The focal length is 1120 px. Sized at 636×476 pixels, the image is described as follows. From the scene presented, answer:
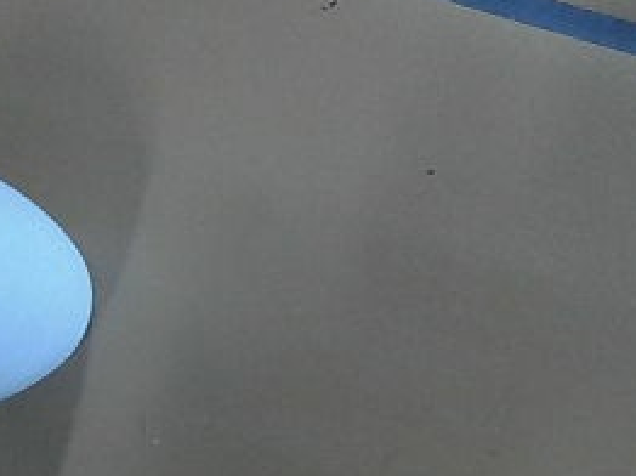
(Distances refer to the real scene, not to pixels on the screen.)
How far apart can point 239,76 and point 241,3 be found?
24mm

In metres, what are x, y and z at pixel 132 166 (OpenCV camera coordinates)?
(-0.061, -0.023, 0.374)

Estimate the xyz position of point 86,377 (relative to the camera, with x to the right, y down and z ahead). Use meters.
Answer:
(-0.075, 0.045, 0.369)

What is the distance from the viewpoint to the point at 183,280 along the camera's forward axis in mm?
367

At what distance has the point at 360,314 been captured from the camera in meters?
0.35

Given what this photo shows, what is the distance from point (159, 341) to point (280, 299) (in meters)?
0.04

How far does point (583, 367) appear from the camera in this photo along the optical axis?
13.40 inches

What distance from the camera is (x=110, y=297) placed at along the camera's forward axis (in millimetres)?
371

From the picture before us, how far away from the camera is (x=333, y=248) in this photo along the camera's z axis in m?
0.36

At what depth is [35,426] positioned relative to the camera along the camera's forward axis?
37.0 cm

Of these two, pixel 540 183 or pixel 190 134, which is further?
pixel 190 134

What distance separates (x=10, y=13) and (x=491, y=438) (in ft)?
0.70

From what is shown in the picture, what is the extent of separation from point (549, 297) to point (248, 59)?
0.12 meters

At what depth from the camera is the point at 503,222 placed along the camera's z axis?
35.0cm

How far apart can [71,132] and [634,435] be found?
0.21 meters

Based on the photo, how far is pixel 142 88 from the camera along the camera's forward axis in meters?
0.38

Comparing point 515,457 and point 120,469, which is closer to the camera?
point 515,457

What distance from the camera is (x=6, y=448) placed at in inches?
14.61

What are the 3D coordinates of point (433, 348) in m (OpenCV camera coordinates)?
(0.036, 0.035, 0.350)

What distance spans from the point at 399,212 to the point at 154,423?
104 mm
